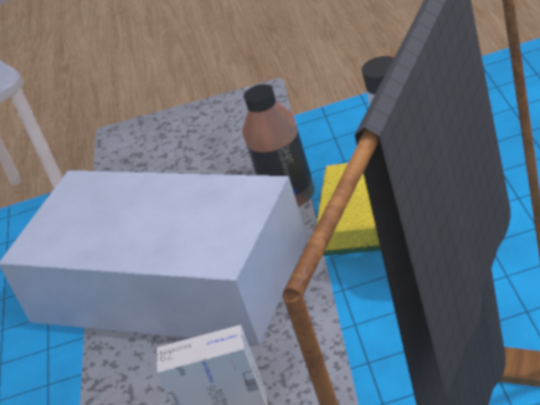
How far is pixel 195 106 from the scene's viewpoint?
128.9 cm

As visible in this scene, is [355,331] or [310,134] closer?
[355,331]

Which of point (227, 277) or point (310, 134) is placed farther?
point (310, 134)

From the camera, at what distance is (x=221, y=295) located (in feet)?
3.024

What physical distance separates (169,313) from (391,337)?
0.664 feet

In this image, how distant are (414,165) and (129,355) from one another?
0.571m

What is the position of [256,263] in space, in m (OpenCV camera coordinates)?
(-0.012, 0.054, 0.938)

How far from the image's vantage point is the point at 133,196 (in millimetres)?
1033

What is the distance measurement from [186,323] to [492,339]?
1.209 ft

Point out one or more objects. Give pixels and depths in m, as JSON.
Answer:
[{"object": "box", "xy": [158, 252], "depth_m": 0.957}, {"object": "bottle", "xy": [276, 142], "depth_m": 1.035}]

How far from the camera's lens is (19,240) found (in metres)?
1.026

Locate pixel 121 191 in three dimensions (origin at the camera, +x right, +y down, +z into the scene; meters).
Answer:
(-0.147, -0.011, 1.045)

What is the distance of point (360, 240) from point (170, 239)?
0.179 meters

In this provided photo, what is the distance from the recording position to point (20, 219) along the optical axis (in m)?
1.198

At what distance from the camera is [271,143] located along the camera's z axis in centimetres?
103.5

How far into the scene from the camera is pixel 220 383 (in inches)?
33.77

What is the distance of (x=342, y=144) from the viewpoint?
1.152 meters
